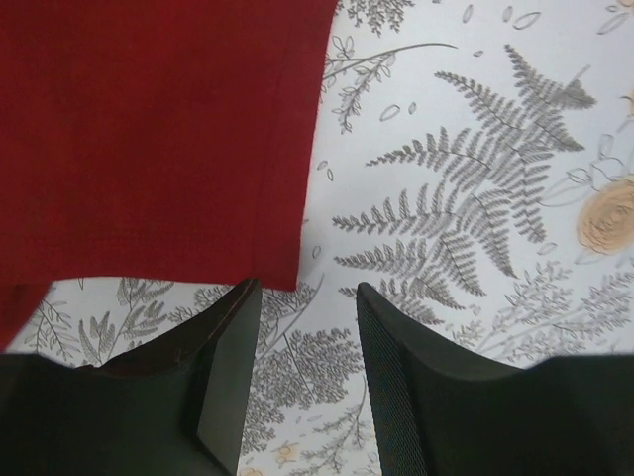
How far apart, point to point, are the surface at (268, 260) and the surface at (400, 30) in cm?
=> about 10.6 centimetres
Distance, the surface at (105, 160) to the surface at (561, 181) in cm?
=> about 19.5 centimetres
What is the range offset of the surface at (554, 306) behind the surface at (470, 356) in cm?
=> about 13.2 centimetres
